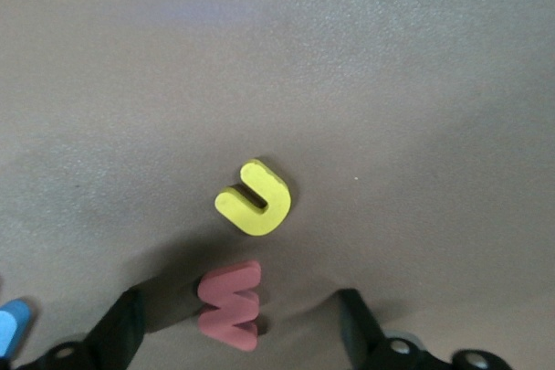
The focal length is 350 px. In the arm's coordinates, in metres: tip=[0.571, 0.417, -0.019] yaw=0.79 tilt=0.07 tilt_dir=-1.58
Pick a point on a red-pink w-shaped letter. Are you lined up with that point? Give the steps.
Red-pink w-shaped letter: at (231, 306)
Going straight down, the gripper lands at: (241, 296)
Gap right in the picture ≈ -0.001 m
Gap up in the picture ≈ 0.008 m (measured parallel to the ground, though from here the point appears below the landing spot)
Picture right, in the arm's axes = (cos(yaw), sin(yaw)) = (cos(0.79), sin(0.79)) = (0.704, 0.710)
Picture up, in the arm's axes = (-sin(yaw), cos(yaw)) = (-0.710, 0.704)
Move = gap right × picture right + gap up × picture up = -0.001 × (0.704, 0.710) + 0.008 × (-0.710, 0.704) = (-0.006, 0.005) m
Goal = tip + move = (0.571, 0.417) + (-0.006, 0.005) = (0.565, 0.422) m
Length of the move = √((-0.006)² + 0.005²) = 0.008 m
Lined up (within 0.02 m)? 0.008 < 0.02, so yes
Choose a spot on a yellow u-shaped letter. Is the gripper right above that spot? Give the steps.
Yellow u-shaped letter: at (276, 206)
Going straight down, the gripper lands at: (241, 296)
Gap right in the picture ≈ 0.016 m
Gap up in the picture ≈ 0.050 m
Picture right, in the arm's axes = (cos(yaw), sin(yaw)) = (cos(0.79), sin(0.79)) = (0.704, 0.710)
Picture up, in the arm's axes = (-sin(yaw), cos(yaw)) = (-0.710, 0.704)
Move = gap right × picture right + gap up × picture up = 0.016 × (0.704, 0.710) + 0.050 × (-0.710, 0.704) = (-0.024, 0.047) m
Goal = tip + move = (0.571, 0.417) + (-0.024, 0.047) = (0.547, 0.464) m
Length of the move = √((-0.024)² + 0.047²) = 0.053 m
Lined up (within 0.02 m)? 0.053 ≥ 0.02, so no
